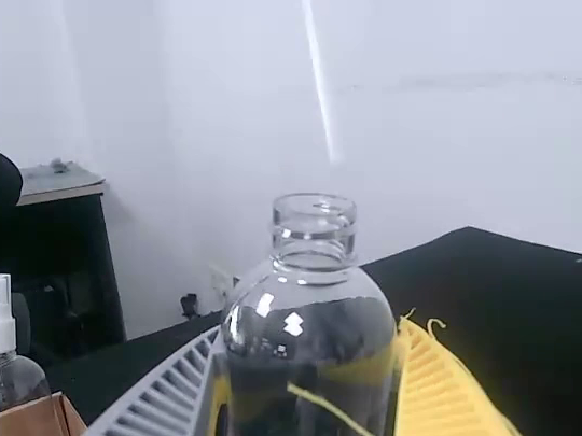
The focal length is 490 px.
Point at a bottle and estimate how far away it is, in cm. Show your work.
Pixel: (308, 322)
Endpoints: (226, 354), (391, 354)
Apparent span = 391 - 226 = 165 px
Physical span ~ 3.8 cm
Depth = focal length * physical span / apparent span = 490 * 3.8 / 165 = 11.3 cm
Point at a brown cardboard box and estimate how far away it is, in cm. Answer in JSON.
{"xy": [36, 432], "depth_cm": 29.1}
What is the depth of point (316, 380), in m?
0.107
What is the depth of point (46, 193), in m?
1.415
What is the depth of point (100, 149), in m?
1.576
